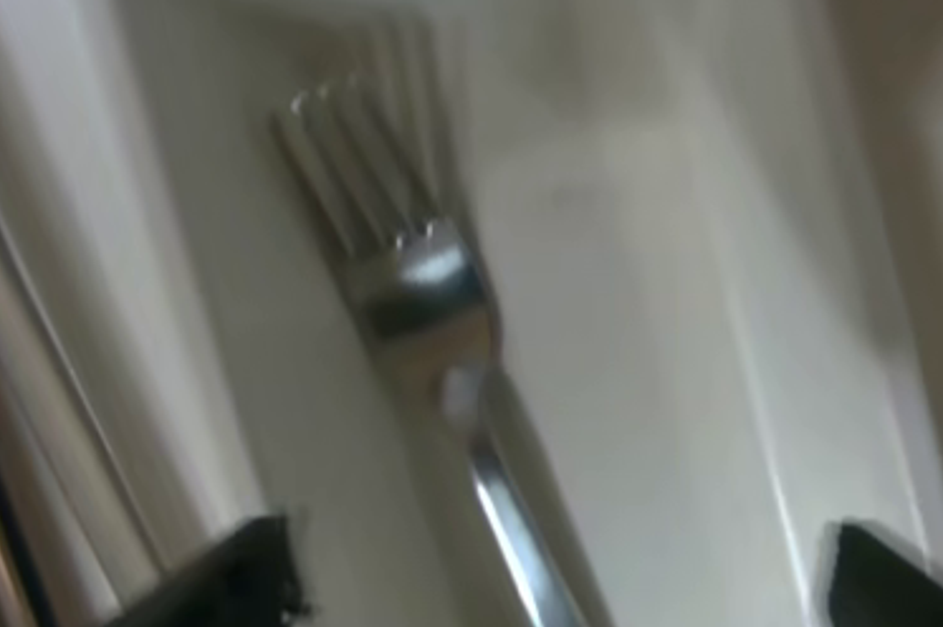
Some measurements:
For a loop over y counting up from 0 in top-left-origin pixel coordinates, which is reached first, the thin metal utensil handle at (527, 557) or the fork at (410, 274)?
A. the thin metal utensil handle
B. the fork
B. the fork
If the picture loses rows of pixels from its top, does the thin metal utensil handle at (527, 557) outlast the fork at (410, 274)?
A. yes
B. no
A. yes
